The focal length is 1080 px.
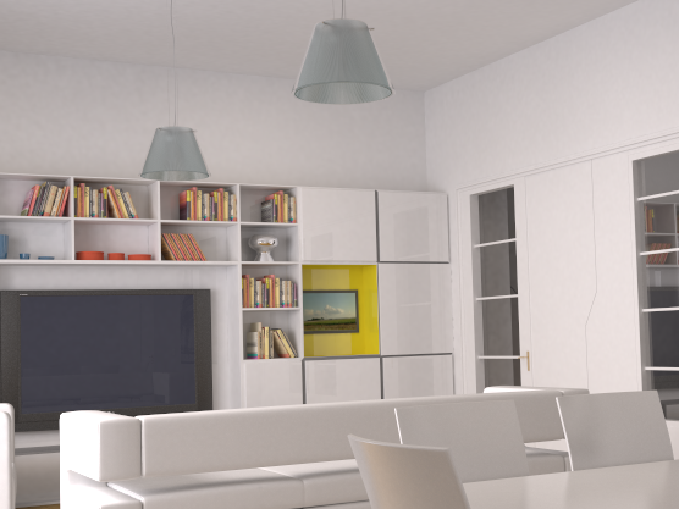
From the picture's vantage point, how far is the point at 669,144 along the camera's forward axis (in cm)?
728

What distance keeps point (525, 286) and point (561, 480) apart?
5719 mm

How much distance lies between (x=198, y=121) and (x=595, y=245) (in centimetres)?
357

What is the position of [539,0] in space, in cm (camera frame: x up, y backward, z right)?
(179, -757, 141)

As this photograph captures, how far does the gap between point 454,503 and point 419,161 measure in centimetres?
816

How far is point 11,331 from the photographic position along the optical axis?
27.7 ft

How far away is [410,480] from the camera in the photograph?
7.70 feet

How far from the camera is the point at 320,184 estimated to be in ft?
32.2

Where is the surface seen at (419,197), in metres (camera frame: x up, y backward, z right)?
(0.52, -9.80, 0.73)

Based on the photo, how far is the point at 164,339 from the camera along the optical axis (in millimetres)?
8924

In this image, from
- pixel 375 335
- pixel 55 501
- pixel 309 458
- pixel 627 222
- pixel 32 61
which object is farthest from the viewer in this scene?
pixel 375 335

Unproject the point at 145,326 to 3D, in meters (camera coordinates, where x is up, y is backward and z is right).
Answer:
(-0.58, -8.87, -1.55)

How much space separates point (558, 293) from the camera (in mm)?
8398

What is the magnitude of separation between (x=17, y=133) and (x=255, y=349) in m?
2.54

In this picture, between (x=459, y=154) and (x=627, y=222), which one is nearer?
(x=627, y=222)

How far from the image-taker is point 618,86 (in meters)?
7.77

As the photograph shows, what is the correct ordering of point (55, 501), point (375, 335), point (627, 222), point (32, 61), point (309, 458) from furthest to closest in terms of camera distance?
1. point (375, 335)
2. point (32, 61)
3. point (55, 501)
4. point (627, 222)
5. point (309, 458)

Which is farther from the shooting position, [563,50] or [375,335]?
[375,335]

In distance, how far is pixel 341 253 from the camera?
30.9 ft

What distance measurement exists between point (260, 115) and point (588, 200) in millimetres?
3103

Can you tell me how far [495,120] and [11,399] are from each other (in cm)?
451

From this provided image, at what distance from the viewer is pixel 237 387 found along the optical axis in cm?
902
